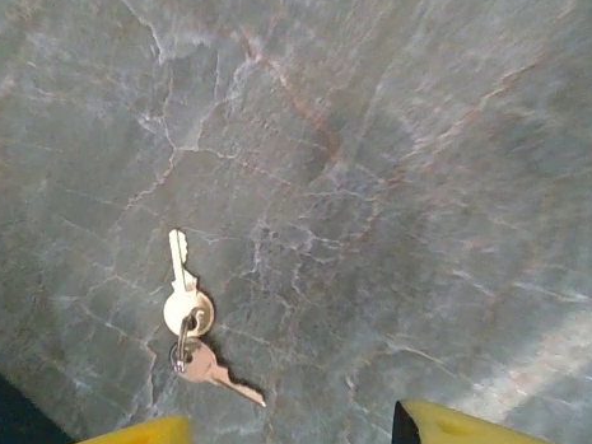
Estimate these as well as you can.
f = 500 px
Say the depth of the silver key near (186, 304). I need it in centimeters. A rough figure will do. Approximately 14cm
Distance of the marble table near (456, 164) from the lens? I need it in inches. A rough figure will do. Approximately 5in
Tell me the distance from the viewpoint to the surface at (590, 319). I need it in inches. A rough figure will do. Approximately 5in
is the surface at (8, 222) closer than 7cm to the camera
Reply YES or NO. NO
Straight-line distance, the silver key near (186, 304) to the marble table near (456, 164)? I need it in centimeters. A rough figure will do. Approximately 8cm
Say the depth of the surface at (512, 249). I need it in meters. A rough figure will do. Approximately 0.13m
